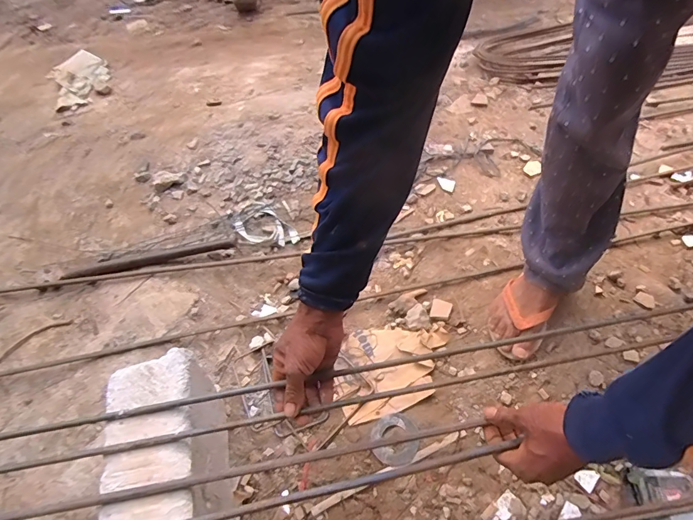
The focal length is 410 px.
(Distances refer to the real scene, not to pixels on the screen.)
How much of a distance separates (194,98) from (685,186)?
1334 millimetres

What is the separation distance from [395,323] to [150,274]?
0.51m

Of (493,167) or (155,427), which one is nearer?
(155,427)

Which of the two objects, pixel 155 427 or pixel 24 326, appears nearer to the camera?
pixel 155 427

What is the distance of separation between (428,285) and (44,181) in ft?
3.21

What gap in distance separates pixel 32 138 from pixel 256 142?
627 mm

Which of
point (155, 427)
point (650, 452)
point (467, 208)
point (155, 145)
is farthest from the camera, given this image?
point (155, 145)

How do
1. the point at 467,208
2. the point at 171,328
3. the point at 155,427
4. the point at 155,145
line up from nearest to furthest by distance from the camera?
the point at 155,427
the point at 171,328
the point at 467,208
the point at 155,145

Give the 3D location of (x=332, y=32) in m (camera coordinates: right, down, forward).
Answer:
(-0.009, -0.154, 0.275)

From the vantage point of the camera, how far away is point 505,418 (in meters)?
0.45

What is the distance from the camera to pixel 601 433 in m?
0.34

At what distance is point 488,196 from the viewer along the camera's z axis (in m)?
0.93

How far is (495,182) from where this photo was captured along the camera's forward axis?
958 mm

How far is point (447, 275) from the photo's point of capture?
2.673 ft

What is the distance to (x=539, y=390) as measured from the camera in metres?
0.66

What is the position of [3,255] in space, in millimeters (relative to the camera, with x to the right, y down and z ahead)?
(-729, -9, 914)

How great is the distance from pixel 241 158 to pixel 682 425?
3.336ft

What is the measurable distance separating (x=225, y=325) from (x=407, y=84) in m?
0.60

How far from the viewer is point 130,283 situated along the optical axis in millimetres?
846

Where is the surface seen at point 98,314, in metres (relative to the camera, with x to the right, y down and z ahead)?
(-0.480, 0.105, 0.822)

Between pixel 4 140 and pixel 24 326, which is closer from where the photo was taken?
pixel 24 326

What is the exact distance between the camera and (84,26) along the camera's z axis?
5.166ft

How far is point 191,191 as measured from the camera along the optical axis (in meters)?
1.01
